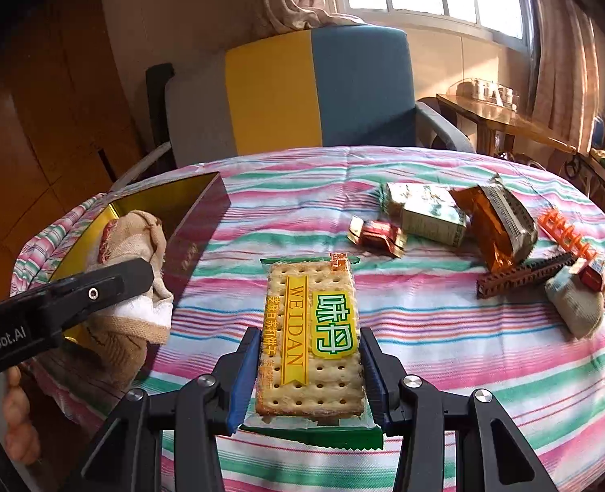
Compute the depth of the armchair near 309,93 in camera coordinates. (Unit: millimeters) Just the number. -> 836
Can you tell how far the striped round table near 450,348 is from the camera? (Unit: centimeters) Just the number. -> 15.0
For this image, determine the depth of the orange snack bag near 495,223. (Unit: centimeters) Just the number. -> 19.4
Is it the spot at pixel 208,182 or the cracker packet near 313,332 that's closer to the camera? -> cracker packet near 313,332
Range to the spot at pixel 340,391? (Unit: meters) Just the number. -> 0.089
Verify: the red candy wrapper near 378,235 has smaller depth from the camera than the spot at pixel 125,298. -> no
